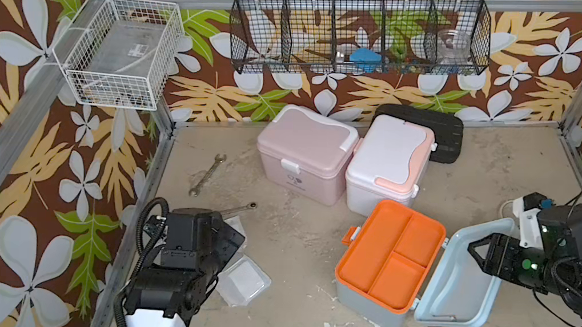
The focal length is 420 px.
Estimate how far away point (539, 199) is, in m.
0.663
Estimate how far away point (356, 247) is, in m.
0.859
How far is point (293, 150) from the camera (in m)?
0.975
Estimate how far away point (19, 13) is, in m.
0.704
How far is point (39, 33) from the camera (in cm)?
75.2
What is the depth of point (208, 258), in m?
0.652
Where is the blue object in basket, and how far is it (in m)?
(367, 60), 0.960 m
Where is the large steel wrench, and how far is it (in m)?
(193, 192), 1.085 m
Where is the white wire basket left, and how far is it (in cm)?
(122, 53), 87.1 cm
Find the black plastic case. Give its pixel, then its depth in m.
(447, 129), 1.152 m
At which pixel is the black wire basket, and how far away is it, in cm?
(444, 26), 98.9 cm
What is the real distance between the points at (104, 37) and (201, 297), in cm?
64.4
